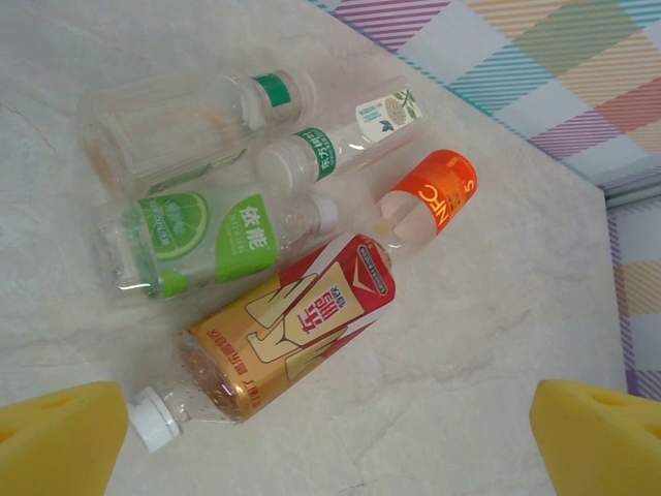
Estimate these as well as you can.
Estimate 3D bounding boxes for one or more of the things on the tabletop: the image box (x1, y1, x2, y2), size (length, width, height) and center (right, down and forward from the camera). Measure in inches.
clear plastic bottle: [128, 150, 477, 452], [12.7, 2.6, 2.6], [0.2, 0.8, 11.9] in
clear plastic bottle: [77, 69, 316, 198], [6.1, 3.3, 2.0], [-3.3, -3.6, 11.0] in
clear plastic bottle: [254, 76, 428, 190], [6.0, 2.0, 2.4], [0.3, -3.3, 13.1] in

